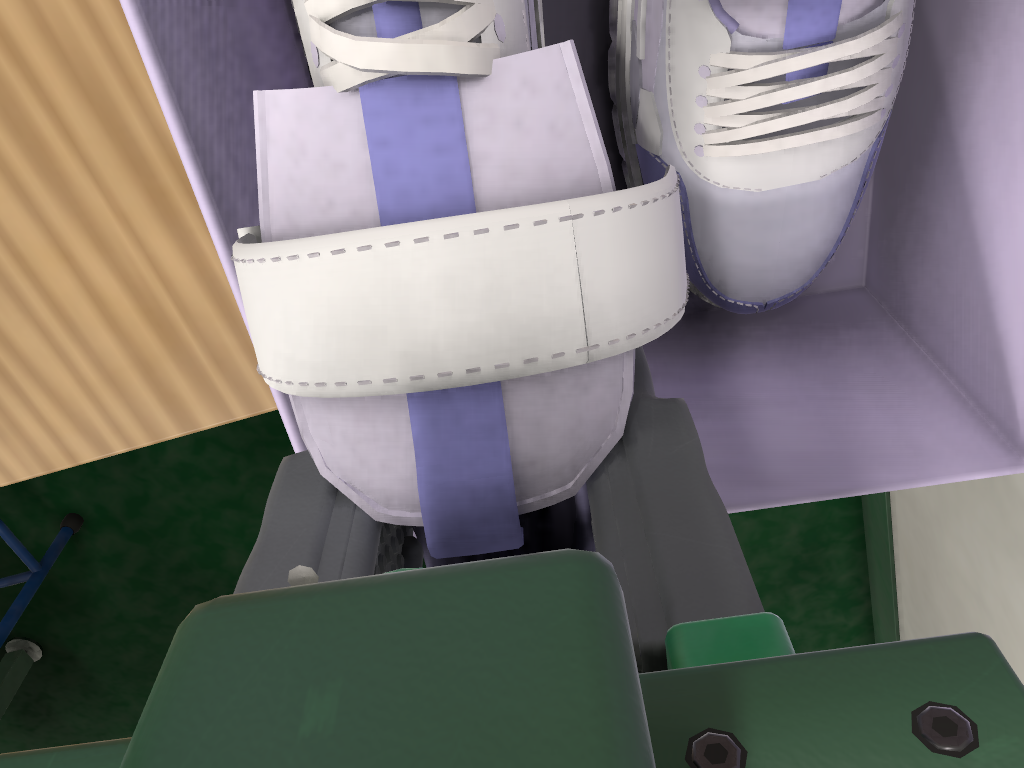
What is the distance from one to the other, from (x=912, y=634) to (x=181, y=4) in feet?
5.01

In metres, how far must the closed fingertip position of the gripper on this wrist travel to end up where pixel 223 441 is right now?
1.29

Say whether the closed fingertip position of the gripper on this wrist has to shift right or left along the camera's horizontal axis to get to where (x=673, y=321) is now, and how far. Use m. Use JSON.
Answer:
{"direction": "right", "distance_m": 0.026}

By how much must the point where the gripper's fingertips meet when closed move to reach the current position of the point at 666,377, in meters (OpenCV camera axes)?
(0.057, -0.005, 0.123)

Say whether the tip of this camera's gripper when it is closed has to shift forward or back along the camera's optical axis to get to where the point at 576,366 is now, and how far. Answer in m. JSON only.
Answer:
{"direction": "back", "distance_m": 0.049}

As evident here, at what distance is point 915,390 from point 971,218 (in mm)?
55

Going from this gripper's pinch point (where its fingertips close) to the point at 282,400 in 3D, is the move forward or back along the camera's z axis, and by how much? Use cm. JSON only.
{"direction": "forward", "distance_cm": 4.2}

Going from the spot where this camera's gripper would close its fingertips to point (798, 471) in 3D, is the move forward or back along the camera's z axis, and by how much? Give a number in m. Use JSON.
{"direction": "forward", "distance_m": 0.072}

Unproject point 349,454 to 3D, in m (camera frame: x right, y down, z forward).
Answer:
(-0.022, 0.010, 0.111)

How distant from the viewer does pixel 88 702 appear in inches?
67.27

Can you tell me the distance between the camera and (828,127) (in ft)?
0.69

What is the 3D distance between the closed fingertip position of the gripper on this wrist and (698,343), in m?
0.16

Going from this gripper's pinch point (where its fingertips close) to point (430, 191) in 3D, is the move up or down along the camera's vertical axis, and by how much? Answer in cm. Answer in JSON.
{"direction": "up", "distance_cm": 2.7}

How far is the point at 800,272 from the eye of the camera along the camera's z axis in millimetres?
253

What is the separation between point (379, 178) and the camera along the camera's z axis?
0.10m

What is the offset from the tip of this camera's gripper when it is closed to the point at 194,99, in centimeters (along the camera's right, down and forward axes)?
(-6.5, -6.4, 1.4)

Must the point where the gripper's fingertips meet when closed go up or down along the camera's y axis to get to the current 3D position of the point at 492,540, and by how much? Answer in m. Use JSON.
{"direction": "down", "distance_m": 0.018}

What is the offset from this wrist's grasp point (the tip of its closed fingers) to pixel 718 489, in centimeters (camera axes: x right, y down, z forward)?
(6.2, 2.7, 7.1)

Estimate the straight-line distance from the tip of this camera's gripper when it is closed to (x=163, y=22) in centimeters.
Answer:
10.1

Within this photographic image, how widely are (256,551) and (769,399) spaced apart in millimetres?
193
